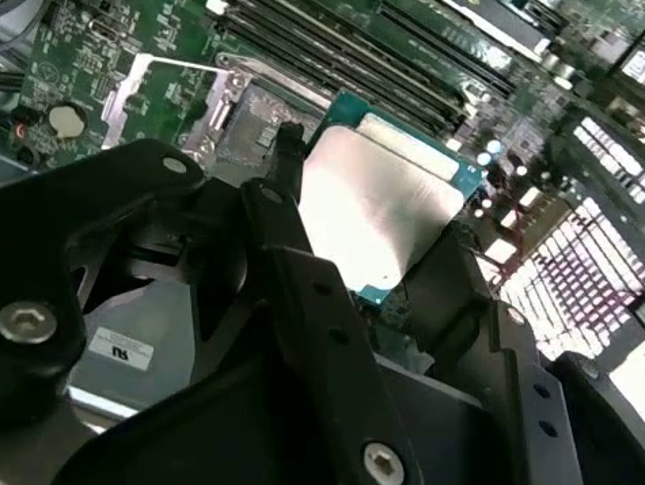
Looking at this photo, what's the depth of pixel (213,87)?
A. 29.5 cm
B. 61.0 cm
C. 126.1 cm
A. 29.5 cm
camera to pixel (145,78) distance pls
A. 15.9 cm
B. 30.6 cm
B. 30.6 cm
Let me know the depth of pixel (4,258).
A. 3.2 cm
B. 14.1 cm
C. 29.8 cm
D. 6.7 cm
D. 6.7 cm
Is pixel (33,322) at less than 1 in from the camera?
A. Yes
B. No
B. No
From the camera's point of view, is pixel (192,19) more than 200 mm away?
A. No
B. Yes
B. Yes
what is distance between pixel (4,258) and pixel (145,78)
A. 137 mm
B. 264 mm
B. 264 mm
